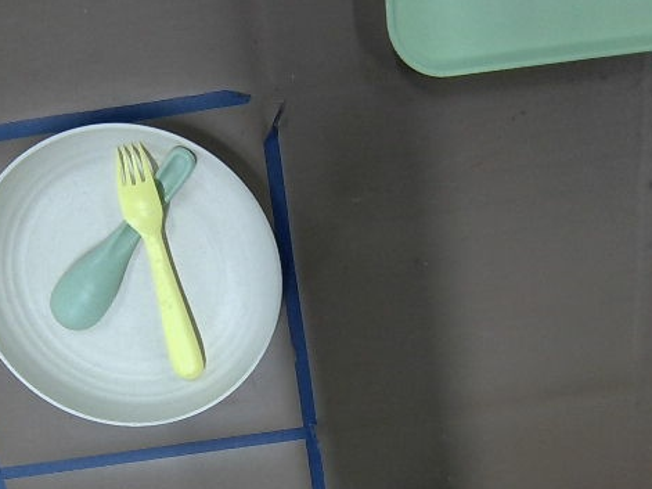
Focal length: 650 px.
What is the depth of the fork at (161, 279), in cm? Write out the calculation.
Physical size ≈ 15.9 cm
Edges: (125, 146), (189, 378)
Apparent size = √((189 - 125)² + (378 - 146)²) = 241 px
Depth = focal length × physical size / apparent size = 650 × 15.9 / 241 = 42.9 cm
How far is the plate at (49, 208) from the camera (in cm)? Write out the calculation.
Physical size ≈ 20.7 cm
Edges: (124, 123), (124, 424)
Apparent size = 424 - 123 = 301 px
Depth = focal length × physical size / apparent size = 650 × 20.7 / 301 = 44.7 cm
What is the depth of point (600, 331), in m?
0.461
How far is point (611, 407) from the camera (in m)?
0.480
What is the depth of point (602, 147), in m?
0.420
